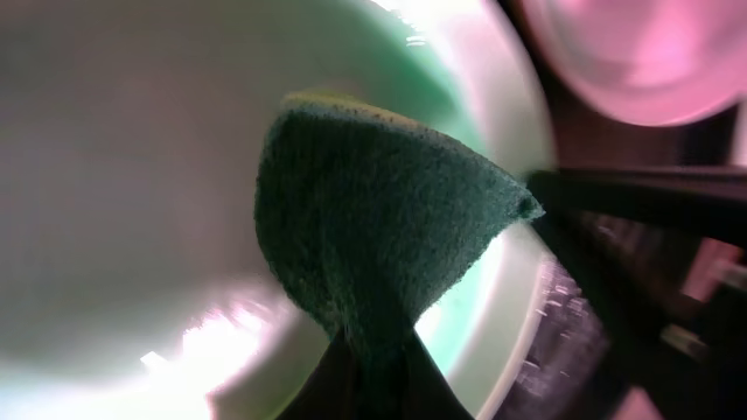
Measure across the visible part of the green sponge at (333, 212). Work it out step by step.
True size: about 5.3 cm
Edge pixels: (260, 157), (443, 294)
Apparent size = sqrt((443 - 260)^2 + (294 - 157)^2) = 229 px
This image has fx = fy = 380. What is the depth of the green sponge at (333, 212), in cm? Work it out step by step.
Distance from the camera = focal length * true size / apparent size = 380 * 5.3 / 229 = 8.8 cm
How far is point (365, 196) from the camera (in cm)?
8.3
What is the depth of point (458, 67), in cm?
11.4
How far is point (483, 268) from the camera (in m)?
0.15
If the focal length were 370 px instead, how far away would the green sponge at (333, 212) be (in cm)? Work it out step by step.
Distance from the camera = focal length * true size / apparent size = 370 * 5.3 / 229 = 8.6 cm
